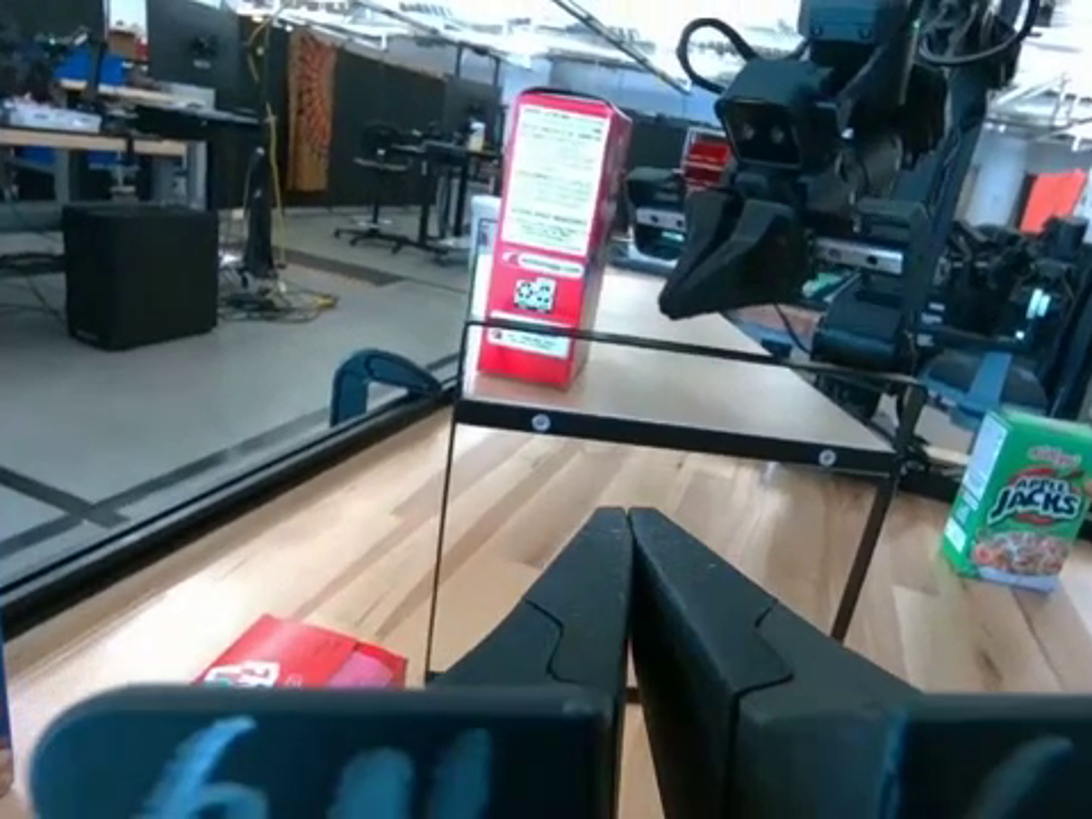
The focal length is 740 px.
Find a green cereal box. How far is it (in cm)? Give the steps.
Position in the image: (1040, 456)
Edges: (996, 581), (1053, 420)
Span in pixels = √((1053 - 996)² + (581 - 420)²) = 171 px
True span ≈ 12.7 cm
Depth = focal length × true span / span in pixels = 740 × 12.7 / 171 = 55.0 cm
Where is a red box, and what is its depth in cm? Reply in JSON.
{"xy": [285, 656], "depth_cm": 17.8}
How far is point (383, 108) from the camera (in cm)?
519.9
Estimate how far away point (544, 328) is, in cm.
32.2
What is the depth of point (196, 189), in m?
4.30
